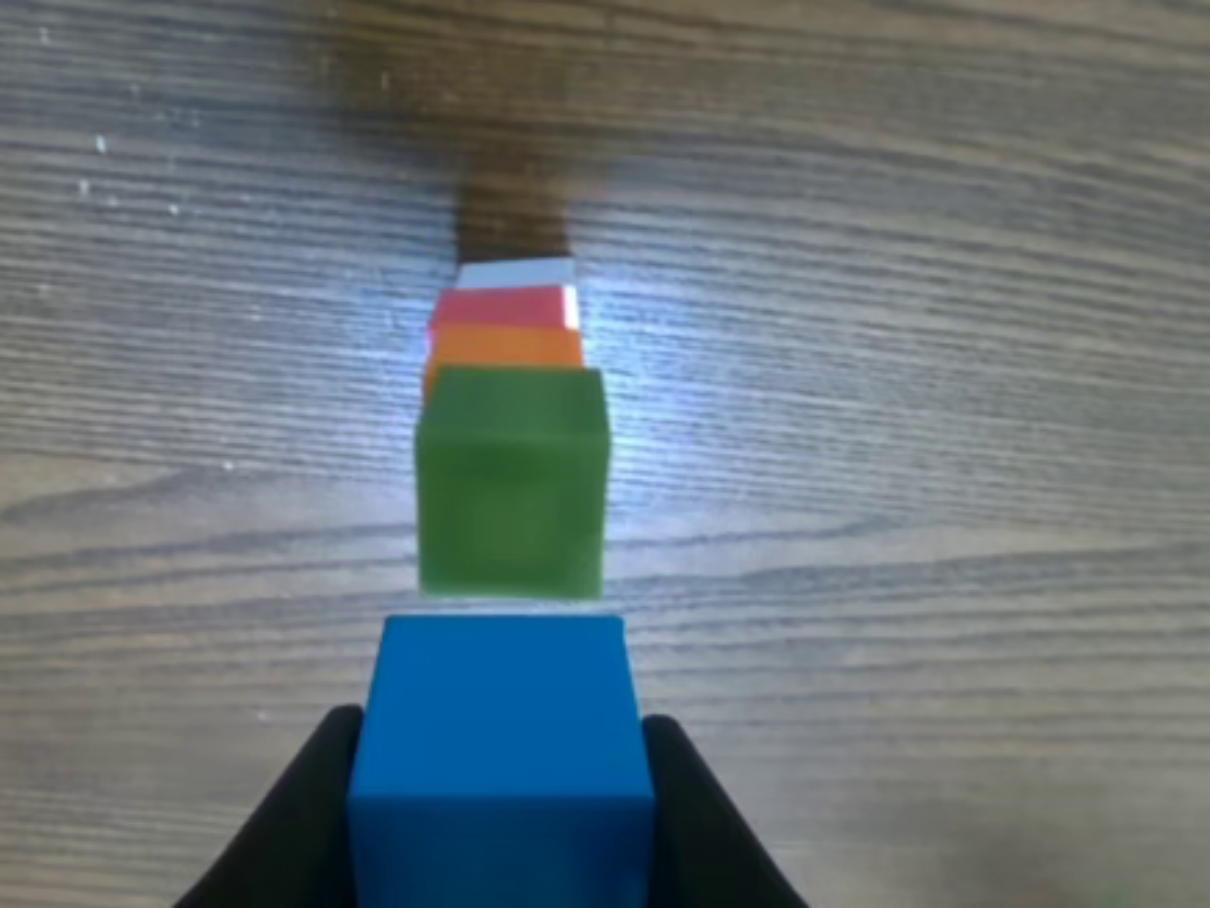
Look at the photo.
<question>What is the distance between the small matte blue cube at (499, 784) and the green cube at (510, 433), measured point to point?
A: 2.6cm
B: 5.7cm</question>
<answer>B: 5.7cm</answer>
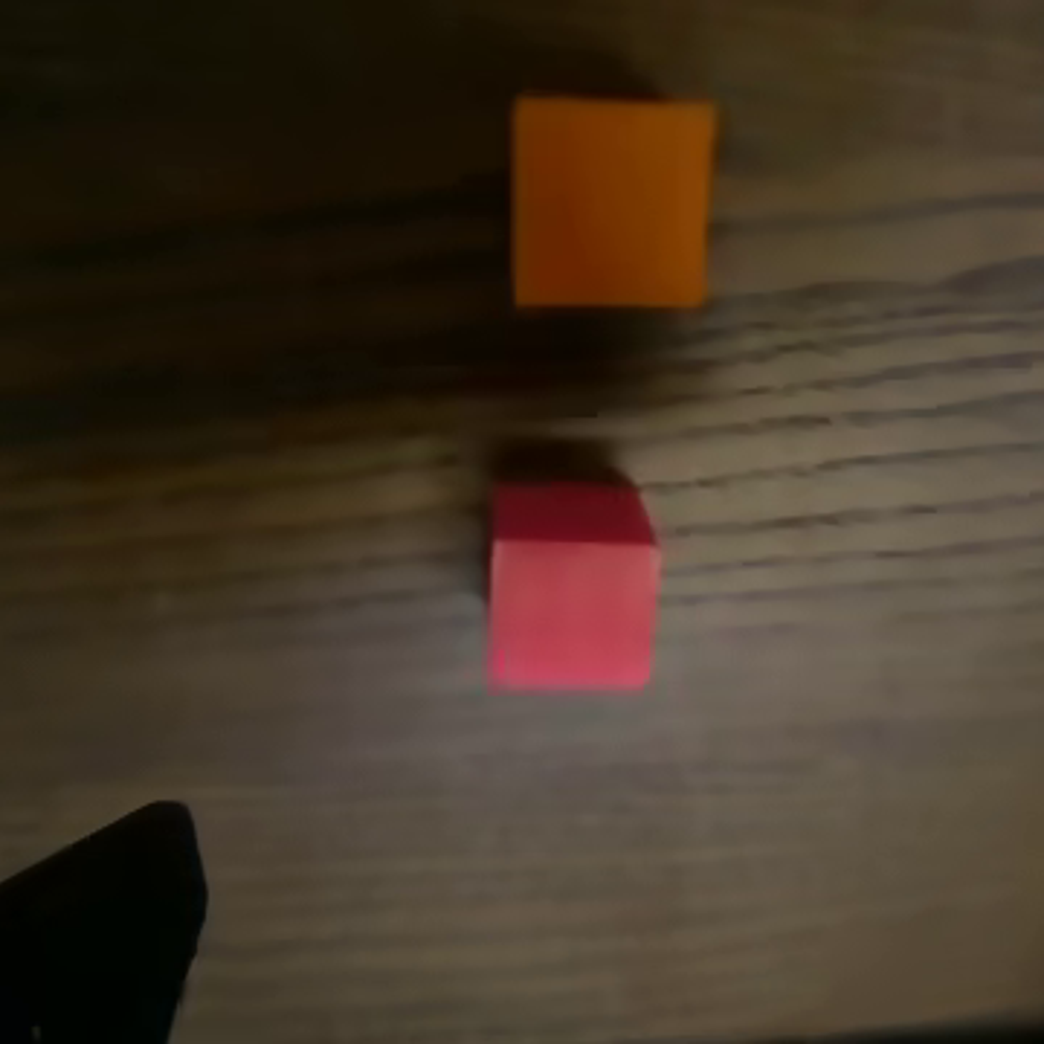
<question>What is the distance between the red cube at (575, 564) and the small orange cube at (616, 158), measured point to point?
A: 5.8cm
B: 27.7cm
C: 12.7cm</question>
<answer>A: 5.8cm</answer>
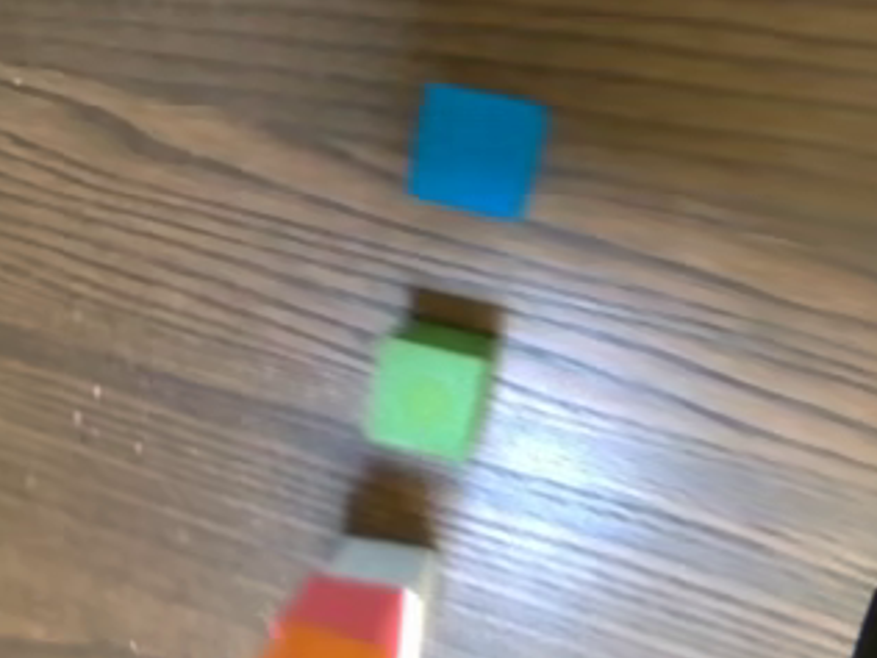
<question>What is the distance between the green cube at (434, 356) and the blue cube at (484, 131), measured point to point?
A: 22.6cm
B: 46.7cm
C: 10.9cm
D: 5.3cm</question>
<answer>D: 5.3cm</answer>
